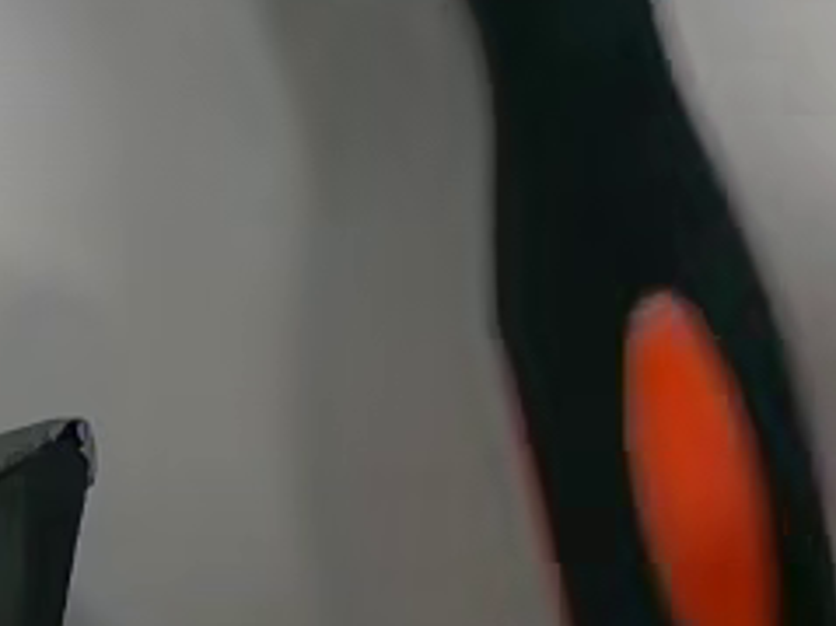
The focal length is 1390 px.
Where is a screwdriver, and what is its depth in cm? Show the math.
Location: (669, 449)
Edges: (495, 229), (717, 178)
Size in pixels = sqrt((717 - 495)**2 + (229 - 178)**2) = 228 px
True size ~ 1.8 cm
Distance = focal length * true size / size in pixels = 1390 * 1.8 / 228 = 11.0 cm
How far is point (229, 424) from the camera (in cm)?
12.4
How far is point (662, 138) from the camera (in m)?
0.110
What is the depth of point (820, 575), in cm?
10.7
